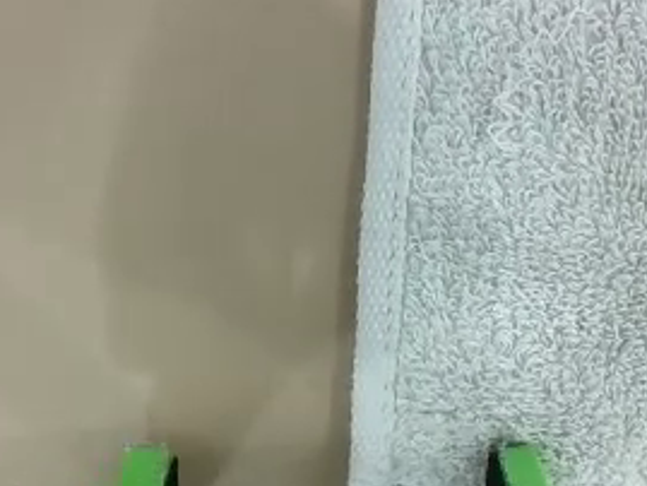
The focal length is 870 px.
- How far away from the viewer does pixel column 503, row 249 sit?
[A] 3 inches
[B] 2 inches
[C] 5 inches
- [C] 5 inches
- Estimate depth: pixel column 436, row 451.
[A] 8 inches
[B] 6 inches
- [B] 6 inches
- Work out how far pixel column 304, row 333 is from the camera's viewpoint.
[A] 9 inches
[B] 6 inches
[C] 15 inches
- [B] 6 inches
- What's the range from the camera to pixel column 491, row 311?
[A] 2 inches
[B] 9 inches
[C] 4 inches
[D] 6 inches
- [D] 6 inches
